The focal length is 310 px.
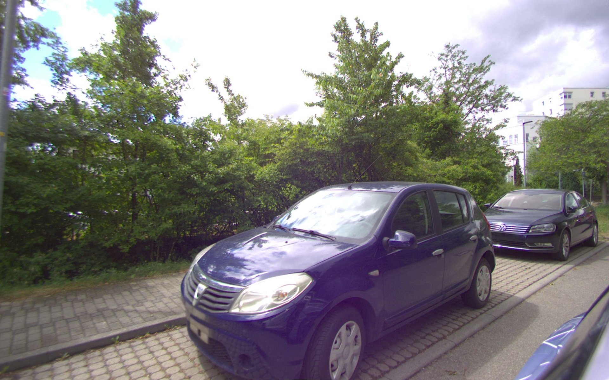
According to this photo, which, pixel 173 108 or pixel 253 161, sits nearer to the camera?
pixel 173 108

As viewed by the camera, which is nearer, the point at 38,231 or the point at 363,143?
the point at 38,231

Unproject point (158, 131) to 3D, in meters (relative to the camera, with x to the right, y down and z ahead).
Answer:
(-3.28, -1.22, 7.28)

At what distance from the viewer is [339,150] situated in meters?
9.22

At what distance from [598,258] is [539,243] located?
5.62 feet

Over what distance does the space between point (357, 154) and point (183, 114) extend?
18.2ft

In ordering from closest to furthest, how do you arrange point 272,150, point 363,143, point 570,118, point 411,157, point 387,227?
1. point 387,227
2. point 272,150
3. point 363,143
4. point 411,157
5. point 570,118

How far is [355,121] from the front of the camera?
8.71 m

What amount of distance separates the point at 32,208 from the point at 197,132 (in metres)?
3.69

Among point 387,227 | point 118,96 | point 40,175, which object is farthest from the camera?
point 40,175

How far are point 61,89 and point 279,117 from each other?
5054mm

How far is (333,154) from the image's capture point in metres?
9.59

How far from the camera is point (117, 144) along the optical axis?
806cm

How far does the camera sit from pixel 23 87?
759cm

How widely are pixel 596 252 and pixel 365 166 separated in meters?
6.07

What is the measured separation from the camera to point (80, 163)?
249 inches

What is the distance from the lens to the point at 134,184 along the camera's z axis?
7407 millimetres

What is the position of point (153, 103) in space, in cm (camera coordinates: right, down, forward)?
(-326, -177, 701)

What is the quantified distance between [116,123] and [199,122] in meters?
1.77

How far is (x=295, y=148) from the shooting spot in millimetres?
9489

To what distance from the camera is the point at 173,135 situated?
717 centimetres

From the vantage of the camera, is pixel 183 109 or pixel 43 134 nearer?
pixel 43 134

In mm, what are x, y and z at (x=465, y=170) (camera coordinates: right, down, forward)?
(7996, -730, 15296)
